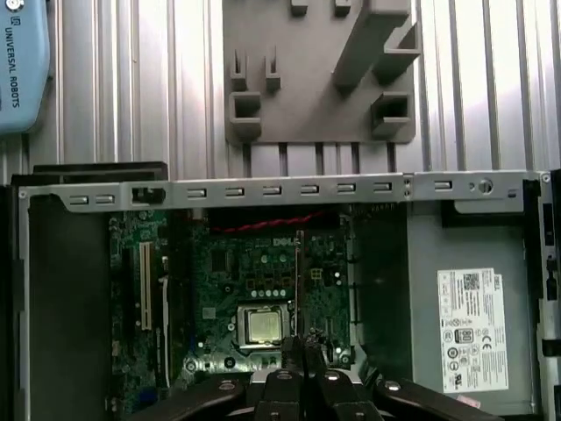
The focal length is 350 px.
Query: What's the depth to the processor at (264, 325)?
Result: Approx. 35.2 cm.
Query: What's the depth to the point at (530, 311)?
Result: Approx. 22.0 cm.
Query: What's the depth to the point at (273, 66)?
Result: Approx. 35.8 cm.
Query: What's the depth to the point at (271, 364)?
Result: Approx. 35.1 cm.
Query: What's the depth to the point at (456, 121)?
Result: Approx. 38.6 cm.
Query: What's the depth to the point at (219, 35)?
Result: Approx. 38.0 cm.
